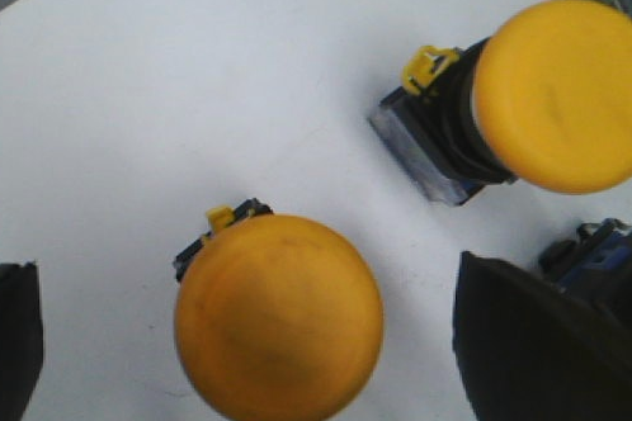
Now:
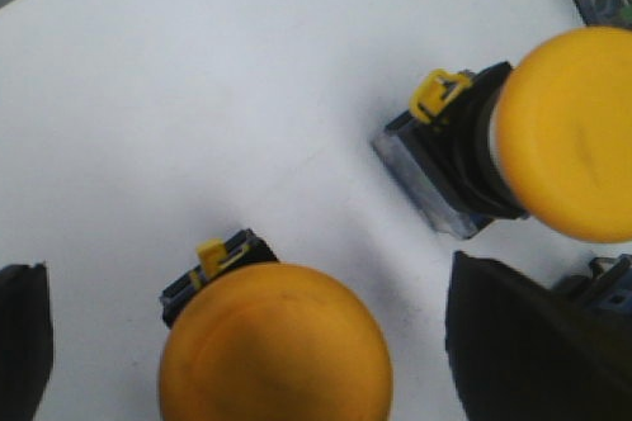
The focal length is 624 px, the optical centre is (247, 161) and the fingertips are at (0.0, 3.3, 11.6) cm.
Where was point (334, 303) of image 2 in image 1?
[329, 248]
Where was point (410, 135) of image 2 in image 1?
[403, 108]
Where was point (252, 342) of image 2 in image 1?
[258, 282]
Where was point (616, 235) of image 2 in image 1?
[587, 185]
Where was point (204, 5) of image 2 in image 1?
out of view
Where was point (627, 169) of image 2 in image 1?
[596, 125]
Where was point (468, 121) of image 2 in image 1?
[454, 90]
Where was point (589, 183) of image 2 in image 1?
[560, 138]
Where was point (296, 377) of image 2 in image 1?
[297, 313]
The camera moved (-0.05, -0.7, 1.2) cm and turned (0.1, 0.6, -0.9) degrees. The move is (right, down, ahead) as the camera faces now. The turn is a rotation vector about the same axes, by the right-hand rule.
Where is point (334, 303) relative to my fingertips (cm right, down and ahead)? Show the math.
In image 1: (329, 248)
Lens distortion: small
Corrected for the turn = (329, 248) rotated by (-0.1, -0.6, 0.9) degrees = (321, 250)
Shift in y = 250 - 303 = -53 px
Pixels from centre = 250 - 161 = 89 px
Depth = (focal length × move down - pixels from centre × move ahead) / shift = (624 × (-0.7) - 89 × 1.2) / (-53) = (-436.8 - 106.8) / (-53) = -543.6 / (-53) = 10.3 cm
Right of the camera = (x - centre x) × depth / focal length = (334 - 247) × 10.3 / 624 = 1.4 cm
Down from the camera = (y - centre y) × depth / focal length = (303 - 161) × 10.3 / 624 = 2.3 cm
Offset = (right, down, depth) - fingertips = (1.4, 2.3, 10.3) - (0.0, 3.3, 11.6) = (1.4, -1.0, -1.3) cm
Between the fingers? maybe
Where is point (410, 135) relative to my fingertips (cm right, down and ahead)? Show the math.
In image 1: (403, 108)
Lens distortion: small
Corrected for the turn = (403, 108) rotated by (-0.1, -0.6, 0.9) degrees = (397, 112)
Shift in y = 112 - 135 = -23 px
Pixels from centre = 112 - 161 = -49 px
Depth = (focal length × move down - pixels from centre × move ahead) / shift = (624 × (-0.7) - (-49) × 1.2) / (-23) = (-436.8 - (-58.8)) / (-23) = -378 / (-23) = 16.4 cm
Right of the camera = (x - centre x) × depth / focal length = (410 - 247) × 16.4 / 624 = 4.3 cm
Down from the camera = (y - centre y) × depth / focal length = (135 - 161) × 16.4 / 624 = -0.7 cm
Offset = (right, down, depth) - fingertips = (4.3, -0.7, 16.4) - (0.0, 3.3, 11.6) = (4.3, -4.0, 4.8) cm
Between the fingers? no
